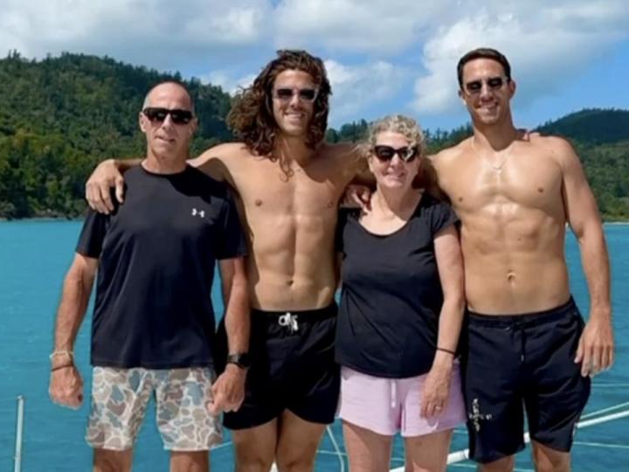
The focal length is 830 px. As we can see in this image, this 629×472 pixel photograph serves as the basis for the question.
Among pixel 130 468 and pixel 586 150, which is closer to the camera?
pixel 130 468

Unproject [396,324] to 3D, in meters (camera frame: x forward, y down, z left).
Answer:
(2.59, 0.28, -0.26)

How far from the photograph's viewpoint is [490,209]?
8.87ft

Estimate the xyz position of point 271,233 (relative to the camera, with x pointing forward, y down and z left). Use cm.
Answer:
(277, -1, 14)

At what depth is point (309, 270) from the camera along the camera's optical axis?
109 inches

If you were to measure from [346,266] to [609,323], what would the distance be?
2.87ft

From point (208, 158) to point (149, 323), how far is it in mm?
621

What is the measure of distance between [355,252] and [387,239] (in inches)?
4.3

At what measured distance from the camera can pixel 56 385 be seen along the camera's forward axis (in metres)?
2.64

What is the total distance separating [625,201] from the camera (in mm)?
8305

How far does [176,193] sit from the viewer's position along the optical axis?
2.60 metres

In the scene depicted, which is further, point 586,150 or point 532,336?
point 586,150

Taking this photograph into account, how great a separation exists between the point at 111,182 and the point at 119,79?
15.5 metres

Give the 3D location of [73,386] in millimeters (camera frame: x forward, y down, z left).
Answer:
(2648, 477, 761)

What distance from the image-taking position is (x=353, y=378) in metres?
2.67

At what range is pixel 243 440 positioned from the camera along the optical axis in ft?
9.15

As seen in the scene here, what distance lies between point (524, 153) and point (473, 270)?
1.40 feet

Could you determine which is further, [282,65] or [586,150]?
[586,150]

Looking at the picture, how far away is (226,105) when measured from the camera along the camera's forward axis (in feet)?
10.8

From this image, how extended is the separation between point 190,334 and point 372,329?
1.87 feet

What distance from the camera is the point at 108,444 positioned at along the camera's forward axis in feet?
8.62
